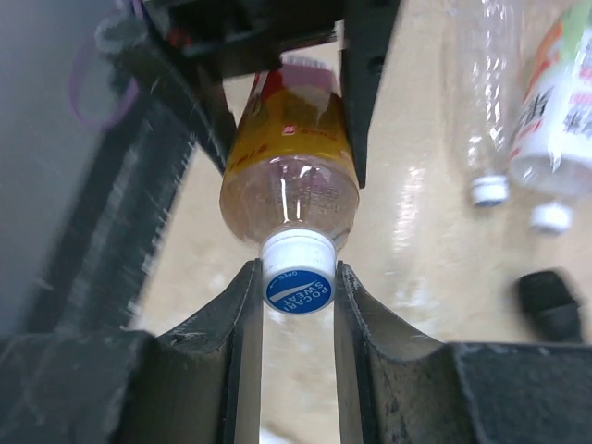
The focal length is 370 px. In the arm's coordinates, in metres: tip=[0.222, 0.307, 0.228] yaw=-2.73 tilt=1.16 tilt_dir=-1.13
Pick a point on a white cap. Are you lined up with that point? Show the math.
White cap: at (296, 268)
Spot straight below the gripper: (299, 271)
Gap right in the picture ≈ 0.000 m
Gap up in the picture ≈ -0.002 m
Picture right, in the arm's axes = (cos(yaw), sin(yaw)) = (cos(-2.73), sin(-2.73)) = (-0.916, -0.400)
Picture up, in the arm's axes = (-sin(yaw), cos(yaw)) = (0.400, -0.916)
Move = gap right · picture right + gap up · picture up = 0.000 · (-0.916, -0.400) + (-0.002) · (0.400, -0.916) = (-0.001, 0.002) m
Target = tip + move = (0.222, 0.307) + (-0.001, 0.002) = (0.221, 0.309) m
Length of the move = √((-0.001)² + 0.002²) = 0.002 m
Lined up (within 0.02 m)? 0.002 < 0.02, so yes
